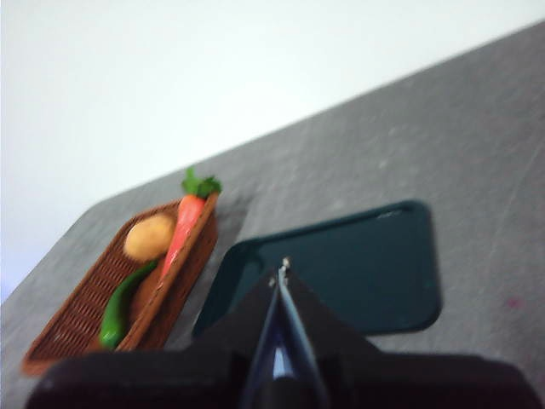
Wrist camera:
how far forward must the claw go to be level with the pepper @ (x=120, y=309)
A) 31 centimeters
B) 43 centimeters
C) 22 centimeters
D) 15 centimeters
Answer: A
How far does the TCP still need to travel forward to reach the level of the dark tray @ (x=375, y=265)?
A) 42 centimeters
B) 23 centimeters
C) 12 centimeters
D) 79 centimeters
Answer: B
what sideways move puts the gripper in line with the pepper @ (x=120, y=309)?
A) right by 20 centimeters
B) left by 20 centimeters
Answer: B
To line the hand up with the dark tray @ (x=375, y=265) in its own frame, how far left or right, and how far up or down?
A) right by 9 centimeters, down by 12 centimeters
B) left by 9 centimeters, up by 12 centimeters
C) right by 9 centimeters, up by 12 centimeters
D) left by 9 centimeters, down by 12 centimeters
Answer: A
